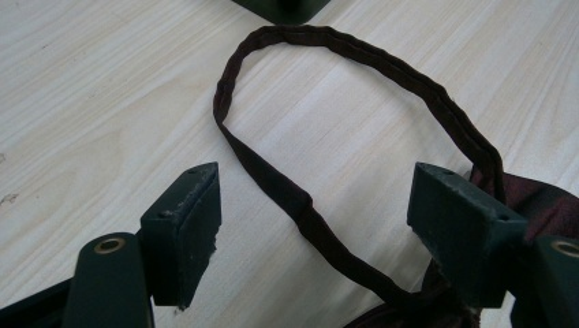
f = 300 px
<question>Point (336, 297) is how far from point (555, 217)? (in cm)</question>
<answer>Looks like 9.5 centimeters.</answer>
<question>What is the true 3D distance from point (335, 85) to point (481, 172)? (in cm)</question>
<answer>Estimated: 8.7 centimeters.</answer>
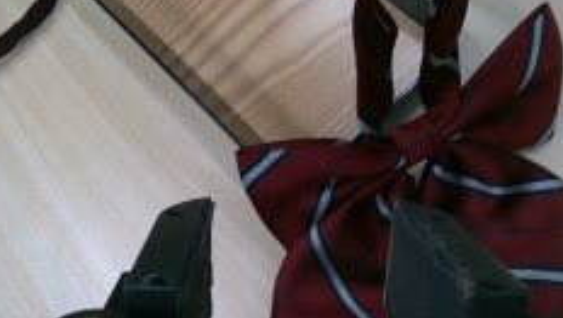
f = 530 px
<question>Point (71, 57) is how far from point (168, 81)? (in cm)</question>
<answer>Looks like 6.2 centimeters.</answer>
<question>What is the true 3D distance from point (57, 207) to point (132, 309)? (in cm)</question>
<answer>Estimated: 21.7 centimeters.</answer>
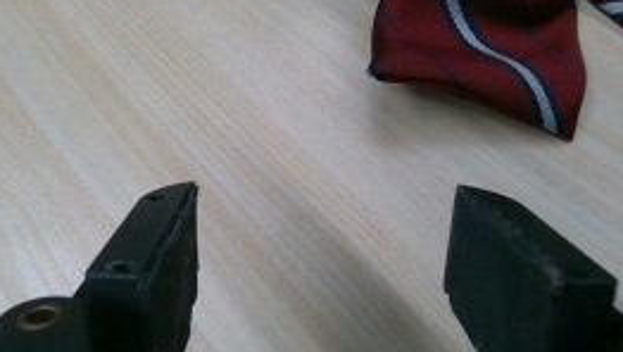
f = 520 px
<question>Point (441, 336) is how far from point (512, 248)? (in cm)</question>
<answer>Looks like 6.5 centimeters.</answer>
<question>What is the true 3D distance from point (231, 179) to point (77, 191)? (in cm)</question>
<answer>Estimated: 5.1 centimeters.</answer>
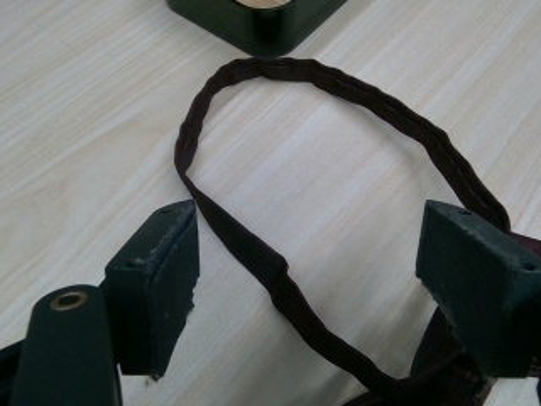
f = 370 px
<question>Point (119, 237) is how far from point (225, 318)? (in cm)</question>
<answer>Looks like 6.0 centimeters.</answer>
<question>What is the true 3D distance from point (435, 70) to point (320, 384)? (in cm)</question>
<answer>Estimated: 16.5 centimeters.</answer>
